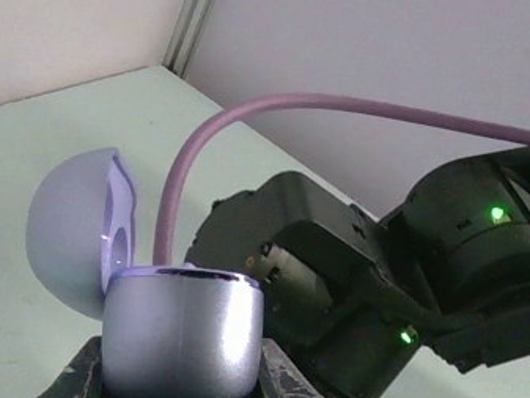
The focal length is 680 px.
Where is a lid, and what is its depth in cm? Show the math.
Location: (74, 228)
Edges: (80, 154), (80, 312)
Size in the image = 312 − 154 = 158 px
Real size ≈ 2.8 cm
Depth = focal length × real size / size in the image = 680 × 2.8 / 158 = 12.1 cm
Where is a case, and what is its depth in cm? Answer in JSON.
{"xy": [184, 362], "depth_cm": 10.9}
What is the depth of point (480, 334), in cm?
28.4
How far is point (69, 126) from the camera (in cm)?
77.5
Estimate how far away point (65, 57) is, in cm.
80.5
